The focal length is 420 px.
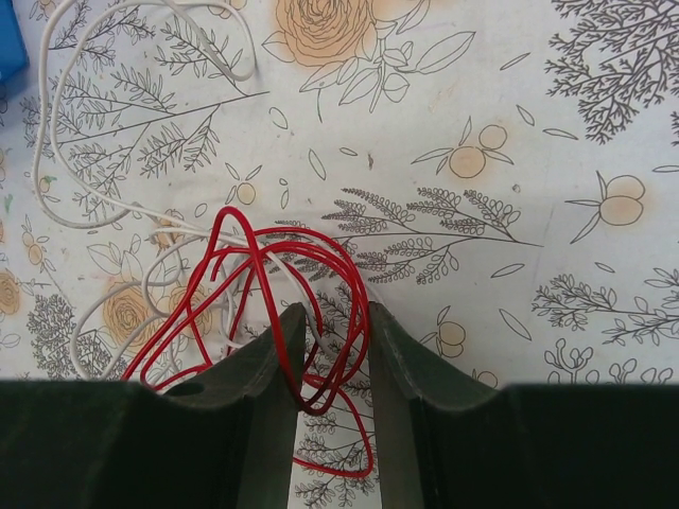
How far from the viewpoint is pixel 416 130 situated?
0.143 m

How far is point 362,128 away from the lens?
15.1cm

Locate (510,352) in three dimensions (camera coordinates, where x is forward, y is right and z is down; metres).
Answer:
(0.142, 0.058, 0.032)

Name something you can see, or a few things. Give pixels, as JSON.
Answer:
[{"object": "white cable", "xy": [61, 158]}]

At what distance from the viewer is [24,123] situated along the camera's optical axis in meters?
0.223

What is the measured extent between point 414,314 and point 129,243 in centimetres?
14.4

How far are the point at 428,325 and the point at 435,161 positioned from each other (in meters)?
0.058

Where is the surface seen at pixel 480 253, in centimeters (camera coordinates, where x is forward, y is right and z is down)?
(14.1, 4.8, -0.2)

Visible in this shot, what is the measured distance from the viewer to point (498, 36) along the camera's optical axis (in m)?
0.129

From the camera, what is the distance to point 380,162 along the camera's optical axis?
0.493 feet

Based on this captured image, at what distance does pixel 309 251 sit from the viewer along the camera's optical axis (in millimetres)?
160

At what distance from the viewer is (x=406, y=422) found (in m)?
0.063

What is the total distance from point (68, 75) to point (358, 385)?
0.205 meters

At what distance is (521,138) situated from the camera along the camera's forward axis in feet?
0.430

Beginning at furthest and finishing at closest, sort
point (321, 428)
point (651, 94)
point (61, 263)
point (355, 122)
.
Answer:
1. point (61, 263)
2. point (321, 428)
3. point (355, 122)
4. point (651, 94)

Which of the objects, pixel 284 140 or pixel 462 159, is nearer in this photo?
pixel 462 159

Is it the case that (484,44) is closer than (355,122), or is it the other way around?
(484,44)

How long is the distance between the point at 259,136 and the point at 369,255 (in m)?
0.066
